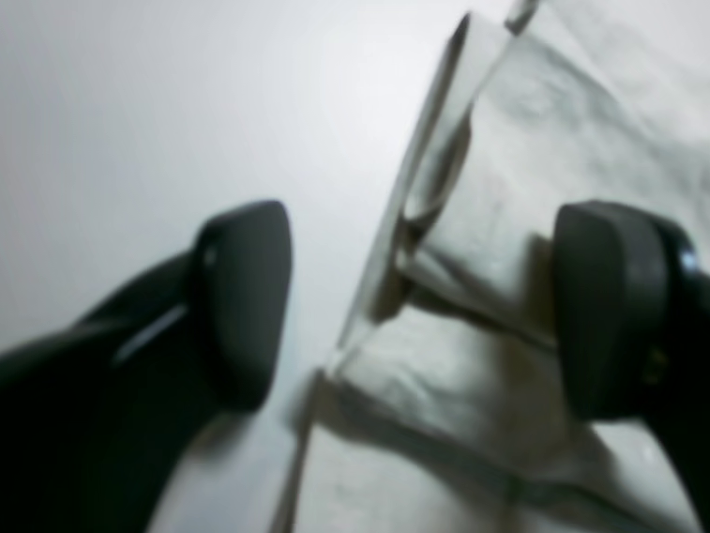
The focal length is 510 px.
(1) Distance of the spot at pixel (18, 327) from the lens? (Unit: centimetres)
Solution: 12.0 cm
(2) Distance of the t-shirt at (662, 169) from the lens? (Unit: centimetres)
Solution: 13.7 cm
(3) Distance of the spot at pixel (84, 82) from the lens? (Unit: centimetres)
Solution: 12.9 cm
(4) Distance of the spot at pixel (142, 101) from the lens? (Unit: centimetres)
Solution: 13.0 cm
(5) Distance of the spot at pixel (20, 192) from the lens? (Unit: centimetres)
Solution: 12.4 cm
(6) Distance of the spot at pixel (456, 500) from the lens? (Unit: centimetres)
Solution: 12.2 cm
